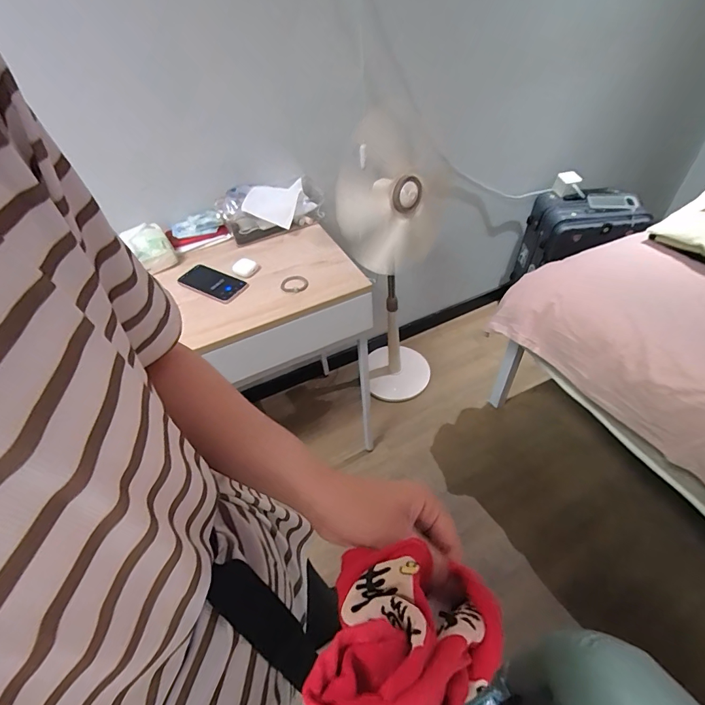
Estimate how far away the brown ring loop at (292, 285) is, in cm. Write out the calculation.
Opposite edges: (280, 285), (308, 284)
Physical size across the line of sight ≈ 6.1 cm
Size in pixels = √((308 - 280)² + (285 - 284)²) = 28 px
Focal length ≈ 390 px
Distance from the camera = focal length × physical size / size in pixels = 390 × 6.1 / 28 = 85.0 cm
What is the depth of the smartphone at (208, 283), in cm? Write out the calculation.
Opposite edges: (185, 272), (239, 294)
Physical size across the line of sight ≈ 12.6 cm
Size in pixels = √((239 - 185)² + (294 - 272)²) = 58 px
Distance from the camera = focal length × physical size / size in pixels = 390 × 12.6 / 58 = 84.7 cm
